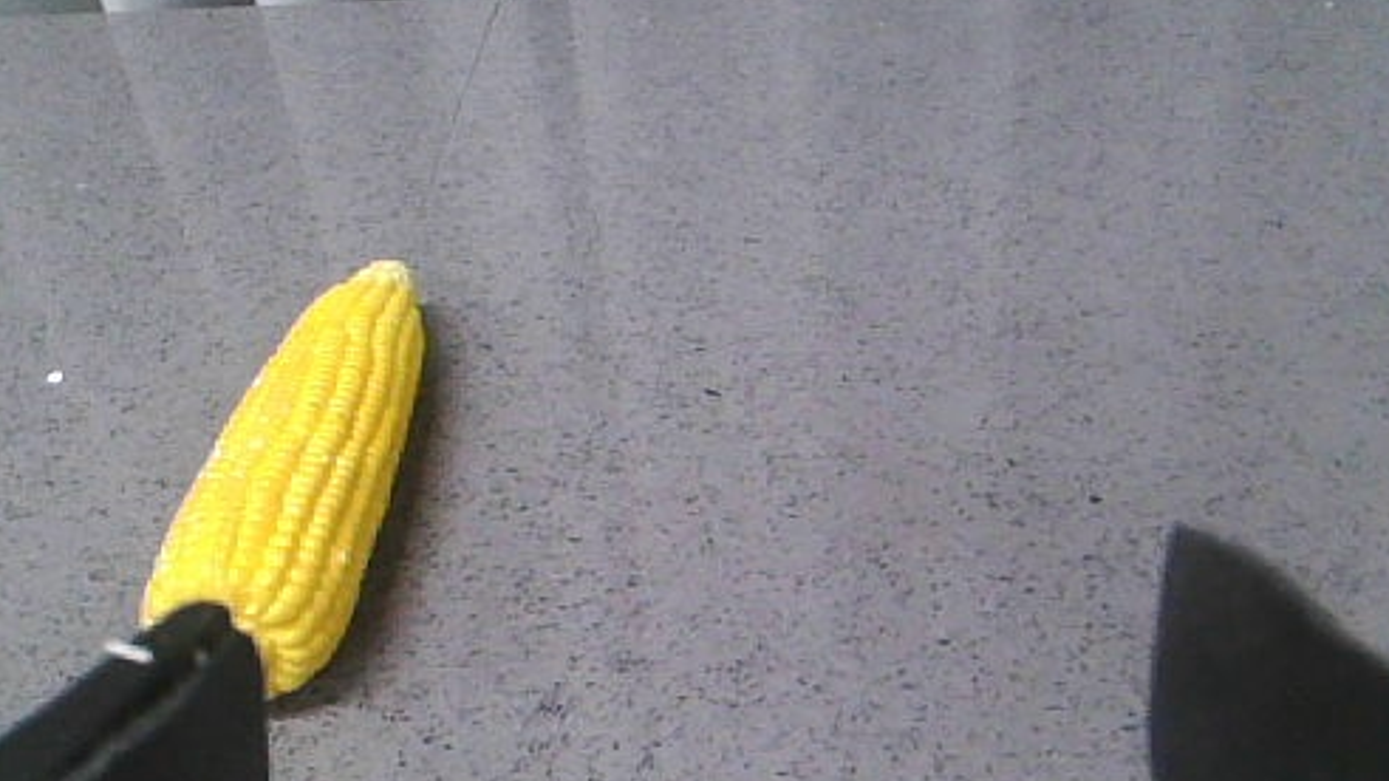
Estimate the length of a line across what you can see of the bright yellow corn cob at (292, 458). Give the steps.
True span ≈ 4.8 cm
Endpoints: (228, 426), (385, 504)
Apparent span = sqrt((385 - 228)^2 + (504 - 426)^2) = 175 px
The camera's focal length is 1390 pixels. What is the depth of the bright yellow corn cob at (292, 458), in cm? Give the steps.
Depth = focal length * true span / apparent span = 1390 * 4.8 / 175 = 38.1 cm
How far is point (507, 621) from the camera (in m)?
0.381
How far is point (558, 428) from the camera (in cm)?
45.0
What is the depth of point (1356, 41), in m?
0.647
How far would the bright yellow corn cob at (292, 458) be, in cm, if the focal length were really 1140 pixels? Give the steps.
Depth = focal length * true span / apparent span = 1140 * 4.8 / 175 = 31.3 cm
